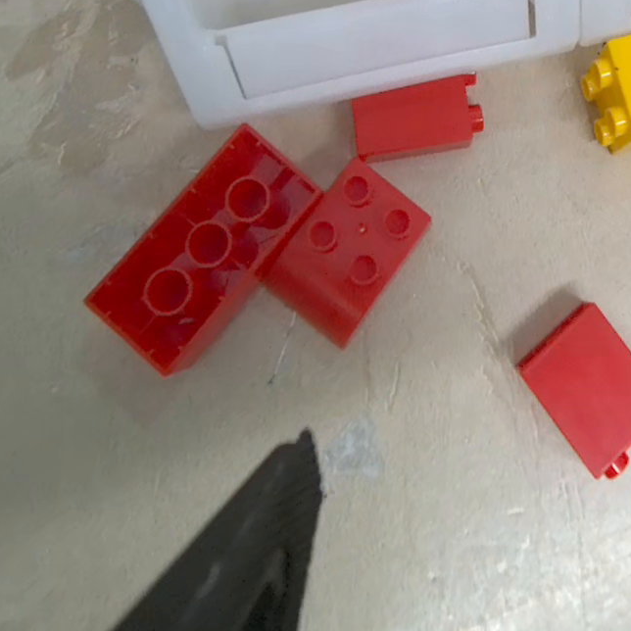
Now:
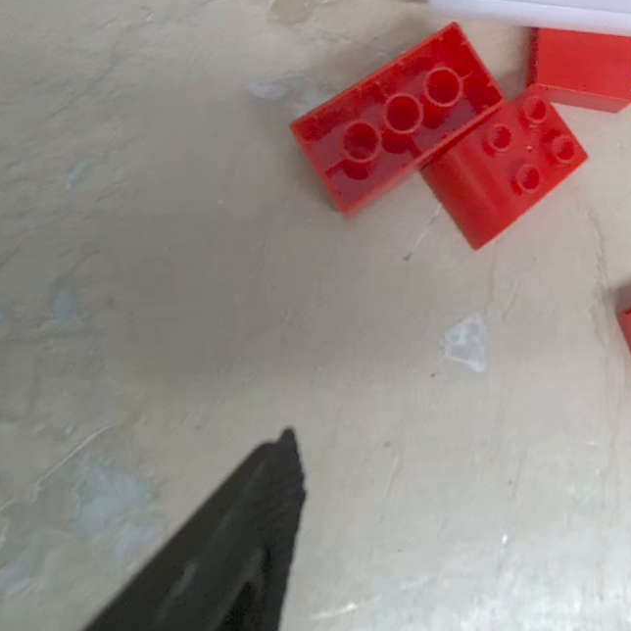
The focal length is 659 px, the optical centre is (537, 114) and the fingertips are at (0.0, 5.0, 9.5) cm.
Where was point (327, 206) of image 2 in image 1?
[153, 367]
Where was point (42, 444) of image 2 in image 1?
out of view
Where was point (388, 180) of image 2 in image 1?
[215, 315]
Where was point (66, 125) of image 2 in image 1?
out of view
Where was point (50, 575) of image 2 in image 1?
out of view
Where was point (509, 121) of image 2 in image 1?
[329, 211]
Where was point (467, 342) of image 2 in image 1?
[356, 449]
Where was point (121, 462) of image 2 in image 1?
out of view
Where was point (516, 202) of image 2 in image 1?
[361, 293]
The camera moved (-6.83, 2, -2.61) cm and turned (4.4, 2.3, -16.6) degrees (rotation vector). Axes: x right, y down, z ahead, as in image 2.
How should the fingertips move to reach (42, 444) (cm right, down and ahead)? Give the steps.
In image 1: out of view, so can't triangulate
Depth ≈ 18.5 cm
Right of the camera ≈ -13.9 cm
Down from the camera ≈ 8.7 cm
Offset = (right, down, depth) - fingertips = (-13.9, 8.7, 18.5) - (0.0, 5.0, 9.5) = (-13.9, 3.7, 9.0) cm
If I closed now, would that point be between the fingertips? no
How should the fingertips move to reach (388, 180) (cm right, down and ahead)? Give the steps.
In image 1: (215, 315)
Lens distortion: small
With the camera's turn undone = (215, 315) rotated by (-4.4, -2.3, 16.6) degrees = (121, 266)
Shift in x = 121 - 388 = -267 px
Pixels from centre = 121 - 537 = -416 px
Depth = (focal length · move right - pixels from centre · move ahead) / shift = (659 · (-6.83) - (-416) · (-2.61)) / (-267) = (-4500.97 - 1085.76) / (-267) = -5586.73 / (-267) = 20.9 cm
Right of the camera = (x - centre x) · depth / focal length = (388 - 537) · 20.9 / 659 = -4.7 cm
Down from the camera = (y - centre y) · depth / focal length = (180 - 114) · 20.9 / 659 = 2.1 cm
Offset = (right, down, depth) - fingertips = (-4.7, 2.1, 20.9) - (0.0, 5.0, 9.5) = (-4.7, -2.9, 11.4) cm
If I closed now, would that point be between the fingertips? no
